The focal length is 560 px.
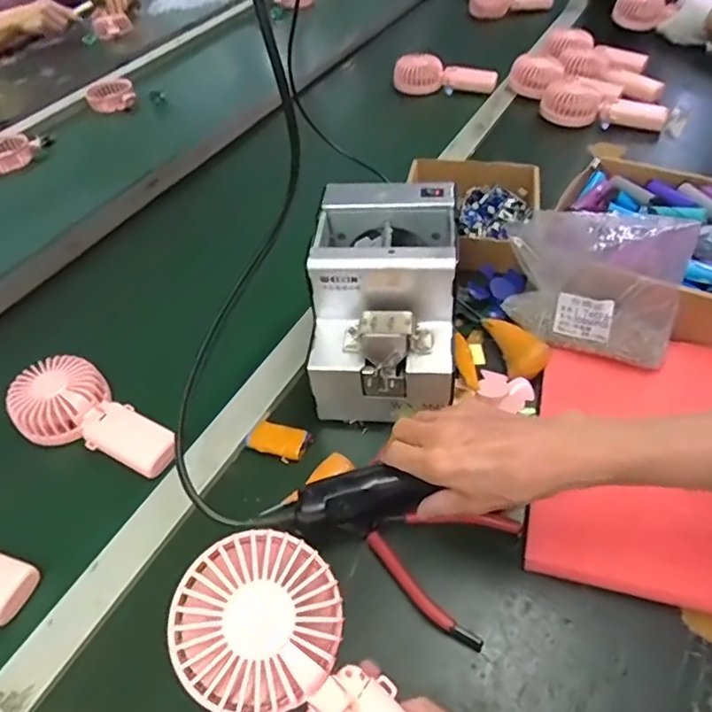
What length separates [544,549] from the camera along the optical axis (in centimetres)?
41.1

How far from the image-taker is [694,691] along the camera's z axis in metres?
0.362

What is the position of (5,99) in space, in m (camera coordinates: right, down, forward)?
(-0.681, -0.498, 1.080)

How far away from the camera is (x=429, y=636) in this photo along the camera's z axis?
0.401 m

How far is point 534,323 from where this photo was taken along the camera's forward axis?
55.1 centimetres

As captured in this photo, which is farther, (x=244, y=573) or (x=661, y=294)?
(x=661, y=294)

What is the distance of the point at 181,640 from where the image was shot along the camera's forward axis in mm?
269

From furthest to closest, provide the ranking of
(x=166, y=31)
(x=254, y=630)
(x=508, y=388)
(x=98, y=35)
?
1. (x=166, y=31)
2. (x=98, y=35)
3. (x=508, y=388)
4. (x=254, y=630)

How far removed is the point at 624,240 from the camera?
471 millimetres

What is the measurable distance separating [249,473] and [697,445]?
348mm

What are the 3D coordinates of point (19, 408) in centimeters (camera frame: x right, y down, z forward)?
(-31.6, 5.0, 52.3)

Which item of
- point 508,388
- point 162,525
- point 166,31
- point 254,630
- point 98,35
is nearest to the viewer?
point 254,630

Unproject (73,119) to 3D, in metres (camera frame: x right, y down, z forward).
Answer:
(-0.512, -0.429, 1.006)

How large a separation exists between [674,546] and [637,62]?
0.814 metres

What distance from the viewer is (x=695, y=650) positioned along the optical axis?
379mm

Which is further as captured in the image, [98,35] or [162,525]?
[98,35]

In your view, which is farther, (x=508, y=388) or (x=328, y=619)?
(x=508, y=388)

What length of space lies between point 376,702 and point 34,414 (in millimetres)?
414

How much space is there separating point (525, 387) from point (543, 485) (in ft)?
0.519

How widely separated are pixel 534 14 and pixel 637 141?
0.521 meters

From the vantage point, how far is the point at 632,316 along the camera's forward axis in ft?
1.637

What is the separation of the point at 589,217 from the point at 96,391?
487 millimetres

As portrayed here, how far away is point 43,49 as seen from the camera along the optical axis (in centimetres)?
122.3
